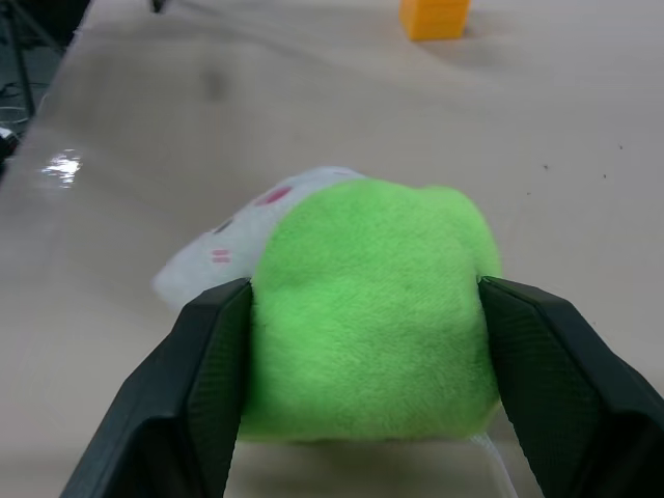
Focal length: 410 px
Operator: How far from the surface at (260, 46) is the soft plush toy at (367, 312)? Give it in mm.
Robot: It comes to 194 millimetres.
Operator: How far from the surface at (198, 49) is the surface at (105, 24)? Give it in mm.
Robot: It comes to 65 millimetres.
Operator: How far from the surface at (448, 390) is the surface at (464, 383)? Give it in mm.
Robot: It comes to 4 millimetres.
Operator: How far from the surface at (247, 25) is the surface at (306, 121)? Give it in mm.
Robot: It comes to 97 millimetres.
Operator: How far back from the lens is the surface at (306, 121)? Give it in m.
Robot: The surface at (306, 121) sits about 0.18 metres away.
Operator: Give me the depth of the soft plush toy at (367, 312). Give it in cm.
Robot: Close to 8 centimetres.
